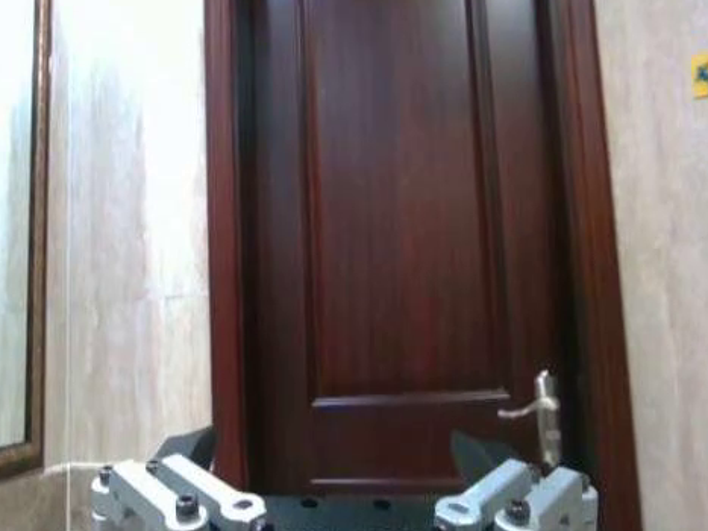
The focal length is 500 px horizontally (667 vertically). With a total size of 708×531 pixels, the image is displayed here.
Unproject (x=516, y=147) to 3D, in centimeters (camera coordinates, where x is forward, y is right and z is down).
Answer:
(109.1, 34.3, -18.8)

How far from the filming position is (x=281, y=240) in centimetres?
115.3

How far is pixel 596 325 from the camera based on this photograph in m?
0.930

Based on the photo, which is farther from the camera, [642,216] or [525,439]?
[525,439]

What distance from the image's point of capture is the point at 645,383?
923 millimetres

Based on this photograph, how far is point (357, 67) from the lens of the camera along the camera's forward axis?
1.169 m

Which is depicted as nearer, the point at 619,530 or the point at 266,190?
the point at 619,530

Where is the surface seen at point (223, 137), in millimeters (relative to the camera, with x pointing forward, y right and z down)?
(1096, -298, -217)

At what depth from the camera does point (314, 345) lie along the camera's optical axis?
111.8cm

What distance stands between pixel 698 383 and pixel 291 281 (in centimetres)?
79.2

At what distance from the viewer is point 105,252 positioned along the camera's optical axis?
1.134 metres

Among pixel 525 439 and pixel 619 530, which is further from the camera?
pixel 525 439

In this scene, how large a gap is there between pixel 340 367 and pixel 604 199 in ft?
1.897

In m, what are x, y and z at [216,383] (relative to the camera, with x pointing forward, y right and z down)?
(1.041, -0.302, 0.192)

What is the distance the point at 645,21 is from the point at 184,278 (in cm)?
101.8

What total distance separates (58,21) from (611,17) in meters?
1.290

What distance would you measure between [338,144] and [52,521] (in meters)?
0.894

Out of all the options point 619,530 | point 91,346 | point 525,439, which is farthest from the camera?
point 91,346

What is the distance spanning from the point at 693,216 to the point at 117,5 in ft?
4.323

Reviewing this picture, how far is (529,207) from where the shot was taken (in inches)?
42.38

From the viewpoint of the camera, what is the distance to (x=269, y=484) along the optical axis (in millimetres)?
1095

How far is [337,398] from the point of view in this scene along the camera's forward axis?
3.605ft

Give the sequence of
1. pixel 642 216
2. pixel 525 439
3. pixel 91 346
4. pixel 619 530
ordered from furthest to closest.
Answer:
pixel 91 346 > pixel 525 439 > pixel 642 216 > pixel 619 530
